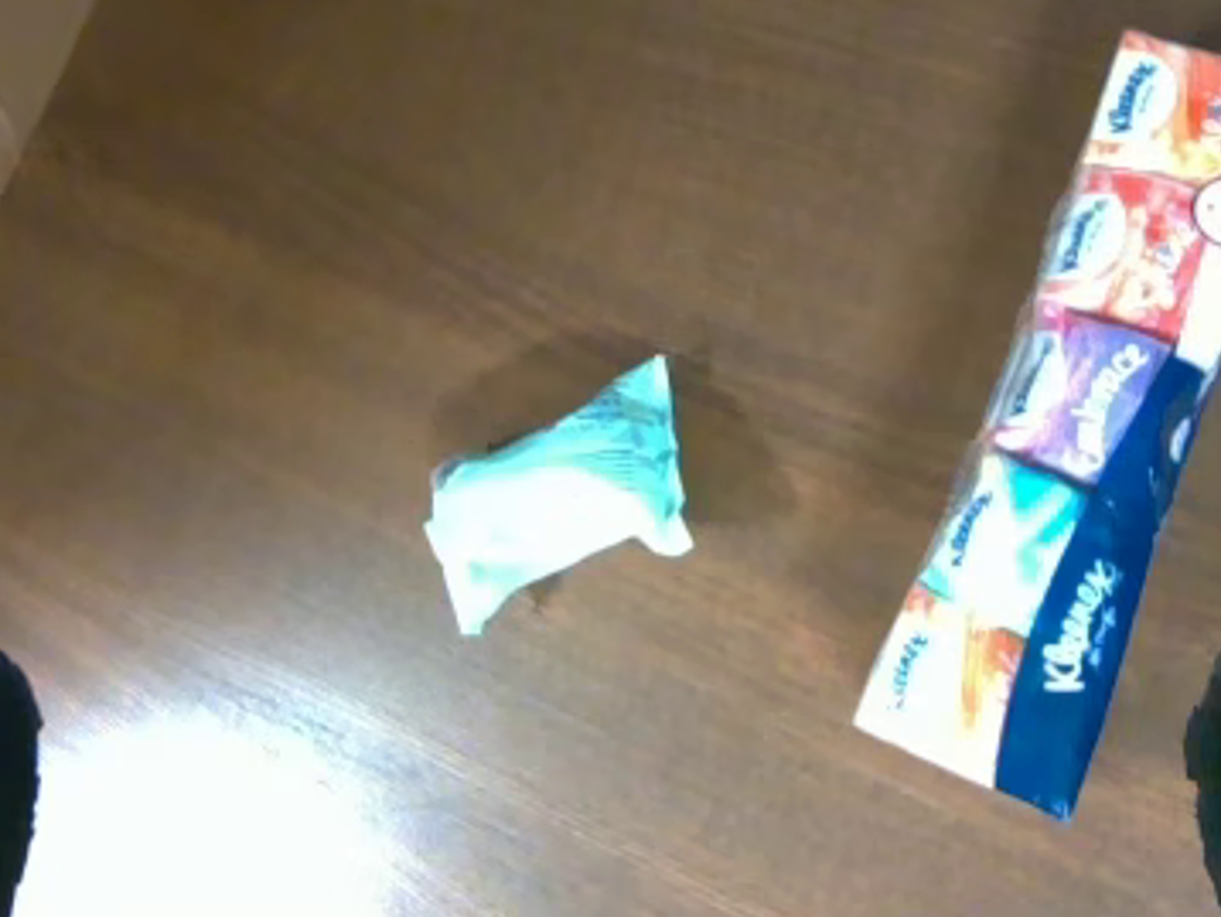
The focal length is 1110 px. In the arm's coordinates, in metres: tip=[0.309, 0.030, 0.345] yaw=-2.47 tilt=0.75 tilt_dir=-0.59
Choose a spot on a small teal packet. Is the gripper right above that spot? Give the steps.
Small teal packet: at (574, 489)
Spot straight below the gripper: (896, 628)
Gap right in the picture ≈ -0.122 m
Gap up in the picture ≈ 0.051 m
Picture right, in the arm's axes = (cos(yaw), sin(yaw)) = (cos(-2.47), sin(-2.47)) = (-0.783, -0.622)
Picture up, in the arm's axes = (-sin(yaw), cos(yaw)) = (0.622, -0.783)
Move = gap right * picture right + gap up * picture up = -0.122 * (-0.783, -0.622) + 0.051 * (0.622, -0.783) = (0.127, 0.036) m
Target = tip + move = (0.309, 0.030) + (0.127, 0.036) = (0.436, 0.066) m
Length of the move = sqrt(0.127^2 + 0.036^2) = 0.132 m
Lined up (within 0.02 m)? 0.132 >= 0.02, so no
